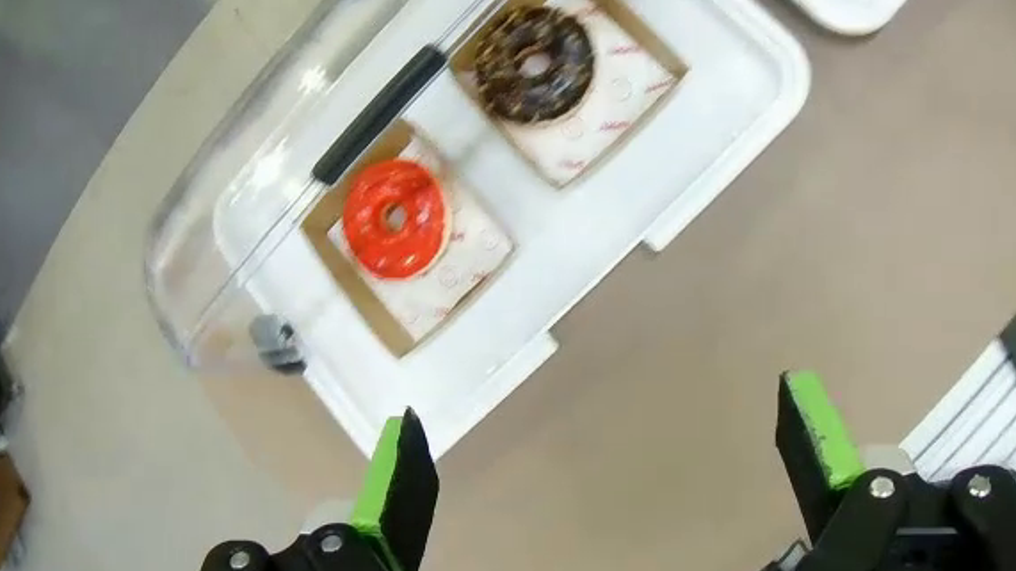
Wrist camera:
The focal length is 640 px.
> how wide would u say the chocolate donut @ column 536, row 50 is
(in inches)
I'd estimate 3.5 in.
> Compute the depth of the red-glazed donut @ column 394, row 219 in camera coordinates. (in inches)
Depth: 19.7 in.
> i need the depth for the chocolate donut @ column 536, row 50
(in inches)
Roughly 18.5 in.
